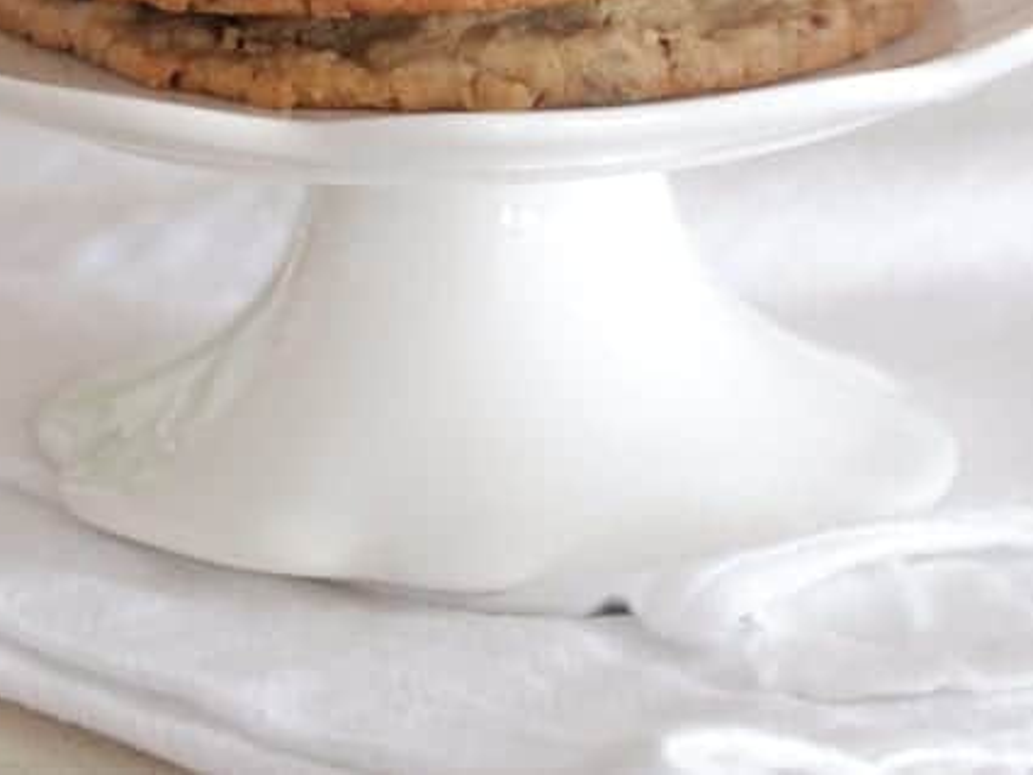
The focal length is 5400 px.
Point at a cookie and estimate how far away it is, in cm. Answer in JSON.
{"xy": [511, 47], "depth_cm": 54.2}
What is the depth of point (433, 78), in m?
0.540
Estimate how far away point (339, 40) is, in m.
0.548
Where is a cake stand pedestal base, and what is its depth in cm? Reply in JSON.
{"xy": [492, 406], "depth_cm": 57.1}
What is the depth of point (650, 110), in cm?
53.2
